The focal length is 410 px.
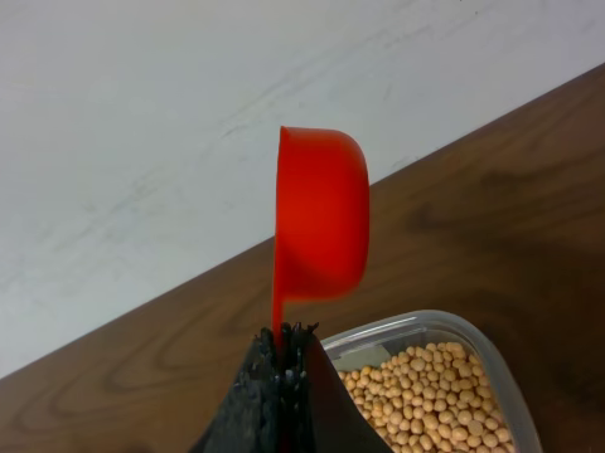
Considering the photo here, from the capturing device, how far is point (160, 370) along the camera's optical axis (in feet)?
1.529

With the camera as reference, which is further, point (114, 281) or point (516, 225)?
point (114, 281)

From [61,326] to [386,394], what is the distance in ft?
1.775

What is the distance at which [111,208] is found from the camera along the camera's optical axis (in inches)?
18.11

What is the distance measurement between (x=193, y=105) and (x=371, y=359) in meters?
0.282

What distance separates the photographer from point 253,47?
36.4cm

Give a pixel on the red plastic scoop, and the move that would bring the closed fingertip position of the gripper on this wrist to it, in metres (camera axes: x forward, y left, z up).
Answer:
[324,215], offset (0.001, -0.012, 0.037)

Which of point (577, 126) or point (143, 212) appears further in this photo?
point (143, 212)

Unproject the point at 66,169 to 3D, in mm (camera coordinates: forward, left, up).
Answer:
(422, 255, 62)

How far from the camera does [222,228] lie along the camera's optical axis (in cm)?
49.5

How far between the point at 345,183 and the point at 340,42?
0.312m

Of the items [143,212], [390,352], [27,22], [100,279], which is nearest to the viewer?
[390,352]

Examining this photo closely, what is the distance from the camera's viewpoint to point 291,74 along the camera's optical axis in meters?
0.383

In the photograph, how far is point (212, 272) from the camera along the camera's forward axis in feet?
1.750

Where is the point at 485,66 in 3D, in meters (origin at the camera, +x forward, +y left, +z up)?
(0.398, -0.173, 0.153)

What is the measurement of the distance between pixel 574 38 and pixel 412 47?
0.150 m

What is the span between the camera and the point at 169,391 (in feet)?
1.434

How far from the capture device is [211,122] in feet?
1.331
